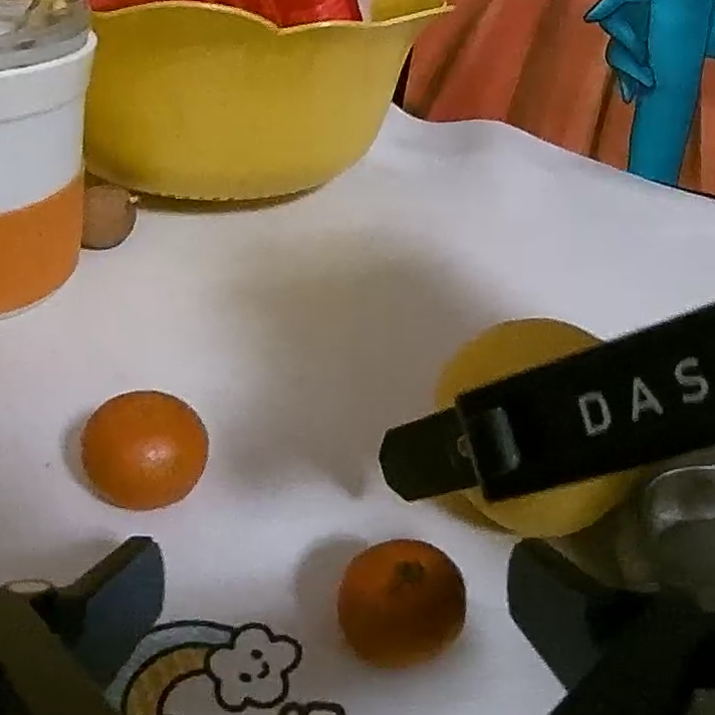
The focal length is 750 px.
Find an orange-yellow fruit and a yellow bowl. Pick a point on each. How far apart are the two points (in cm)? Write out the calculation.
Orange-yellow fruit: at (147, 446), depth ≈ 17.9 cm
Yellow bowl: at (208, 101), depth ≈ 26.5 cm
Difference in the image plane ≈ 12.0 cm
Depth difference = 26.5 − 17.9 = 8.6 cm
Total distance = √(difference in the image plane² + depth difference²) = √(12.0² + 8.6²) = 14.8 cm
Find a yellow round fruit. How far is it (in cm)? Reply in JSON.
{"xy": [515, 346], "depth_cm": 18.8}
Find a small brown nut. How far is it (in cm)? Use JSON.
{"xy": [107, 206], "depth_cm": 28.0}
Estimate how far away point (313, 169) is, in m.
0.321
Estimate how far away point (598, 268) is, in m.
0.338
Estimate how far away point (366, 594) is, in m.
0.156
